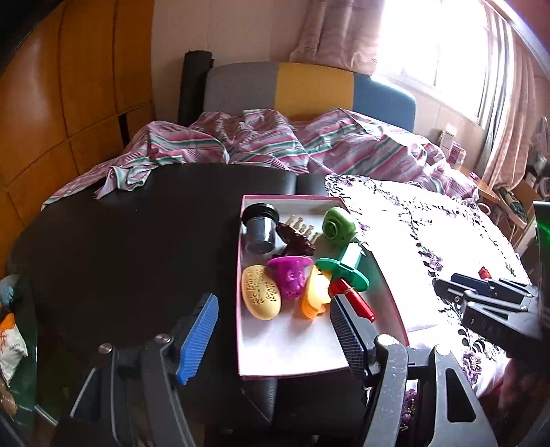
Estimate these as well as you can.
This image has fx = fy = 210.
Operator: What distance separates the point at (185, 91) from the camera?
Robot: 35.1 inches.
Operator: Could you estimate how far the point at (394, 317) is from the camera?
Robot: 8.7 inches.
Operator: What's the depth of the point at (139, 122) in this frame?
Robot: 38.6 inches.
